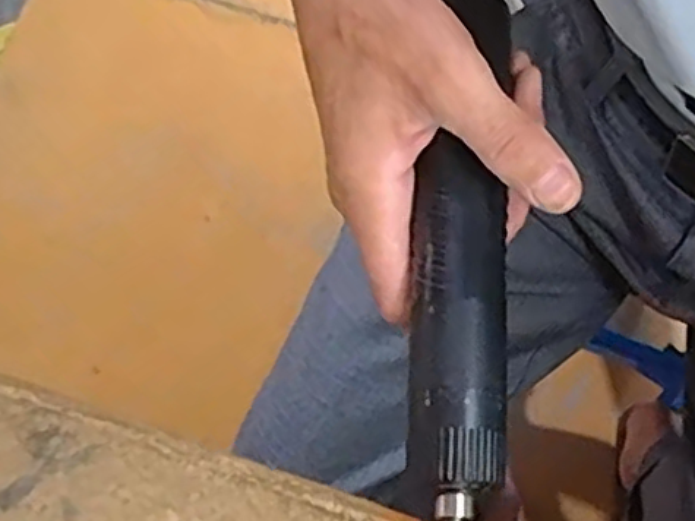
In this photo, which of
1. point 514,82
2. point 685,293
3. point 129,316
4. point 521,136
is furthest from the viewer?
point 129,316

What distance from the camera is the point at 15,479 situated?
30.6 centimetres

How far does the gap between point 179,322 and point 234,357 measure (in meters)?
0.10

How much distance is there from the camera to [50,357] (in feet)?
3.83

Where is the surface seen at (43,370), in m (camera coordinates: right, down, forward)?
(-0.385, 0.145, 1.163)

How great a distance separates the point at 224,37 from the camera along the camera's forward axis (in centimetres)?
123.7

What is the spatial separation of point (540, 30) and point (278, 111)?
78.5 cm

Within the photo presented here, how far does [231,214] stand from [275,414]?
26.69 inches

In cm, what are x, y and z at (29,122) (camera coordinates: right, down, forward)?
(-42.5, -18.7, 125.6)

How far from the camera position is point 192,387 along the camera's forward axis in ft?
3.67

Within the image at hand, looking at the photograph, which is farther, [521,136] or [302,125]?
[302,125]

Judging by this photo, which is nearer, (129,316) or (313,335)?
(313,335)

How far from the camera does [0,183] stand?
1.25 metres

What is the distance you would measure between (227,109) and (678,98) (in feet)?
2.99

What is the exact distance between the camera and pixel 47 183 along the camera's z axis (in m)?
1.25

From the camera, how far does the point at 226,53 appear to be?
1.24 meters

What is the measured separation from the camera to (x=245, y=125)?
1.24 meters

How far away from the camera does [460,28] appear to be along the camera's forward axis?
28.5cm

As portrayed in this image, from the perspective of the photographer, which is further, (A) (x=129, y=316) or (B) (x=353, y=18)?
(A) (x=129, y=316)

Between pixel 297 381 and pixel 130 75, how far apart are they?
2.720 feet

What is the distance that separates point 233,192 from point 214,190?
0.089ft

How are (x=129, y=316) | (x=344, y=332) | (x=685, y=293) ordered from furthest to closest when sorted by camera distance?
1. (x=129, y=316)
2. (x=344, y=332)
3. (x=685, y=293)

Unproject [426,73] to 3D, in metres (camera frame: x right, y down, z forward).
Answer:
(0.027, -0.061, 0.279)
